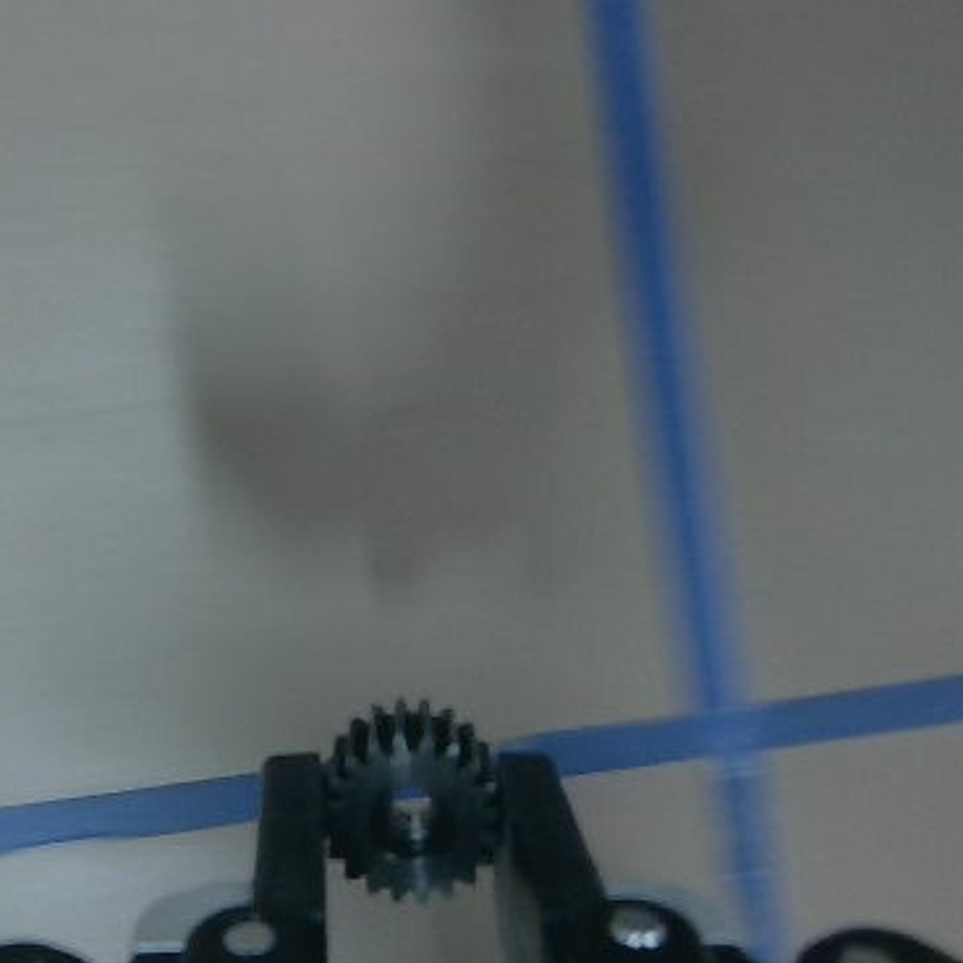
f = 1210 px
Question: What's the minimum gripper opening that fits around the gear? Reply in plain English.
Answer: Around 0.8 inches across.

